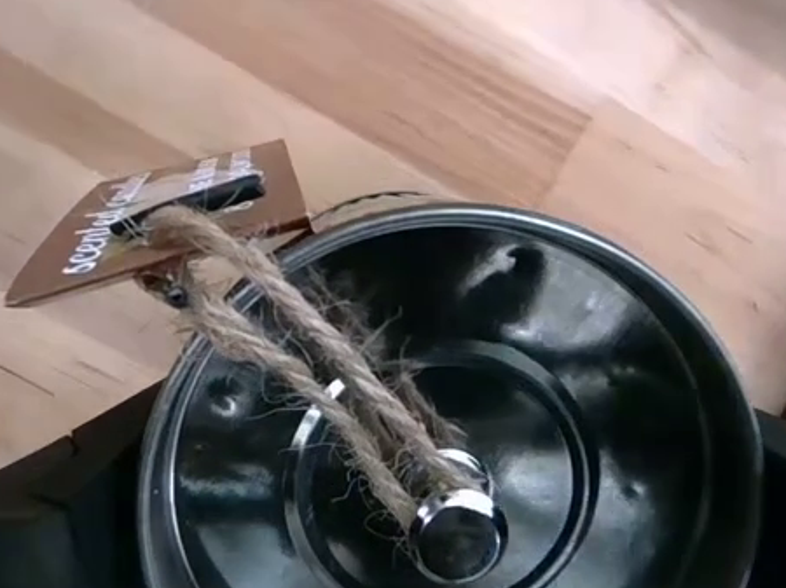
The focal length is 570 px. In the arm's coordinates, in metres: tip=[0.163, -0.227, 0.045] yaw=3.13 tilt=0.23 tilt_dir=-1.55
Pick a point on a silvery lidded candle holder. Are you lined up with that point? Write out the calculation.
Silvery lidded candle holder: pixel (503, 355)
Going straight down, the gripper lands at: (426, 385)
Offset right in the picture ~ 0.008 m
Offset up in the picture ~ 0.013 m
Picture right, in the arm's axes = (cos(yaw), sin(yaw)) = (cos(3.13), sin(3.13)) = (-1.000, 0.012)
Picture up, in the arm's axes = (-sin(yaw), cos(yaw)) = (-0.012, -1.000)
Move = offset right * picture right + offset up * picture up = 0.008 * (-1.000, 0.012) + 0.013 * (-0.012, -1.000) = (-0.008, -0.013) m
Target = tip + move = (0.163, -0.227) + (-0.008, -0.013) = (0.155, -0.240) m
Distance to move = sqrt((-0.008)**2 + (-0.013)**2) = 0.015 m
Lined up (within 0.02 m)? 0.015 < 0.02, so yes
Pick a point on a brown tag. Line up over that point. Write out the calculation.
Brown tag: pixel (121, 255)
Going straight down, the gripper lands at: (426, 385)
Offset right in the picture ~ -0.046 m
Offset up in the picture ~ 0.026 m
Picture right, in the arm's axes = (cos(yaw), sin(yaw)) = (cos(3.13), sin(3.13)) = (-1.000, 0.012)
Picture up, in the arm's axes = (-sin(yaw), cos(yaw)) = (-0.012, -1.000)
Move = offset right * picture right + offset up * picture up = -0.046 * (-1.000, 0.012) + 0.026 * (-0.012, -1.000) = (0.046, -0.027) m
Target = tip + move = (0.163, -0.227) + (0.046, -0.027) = (0.209, -0.254) m
Distance to move = sqrt(0.046**2 + (-0.027)**2) = 0.053 m
Lined up before moving (within 0.02 m)? 0.053 >= 0.02, so no
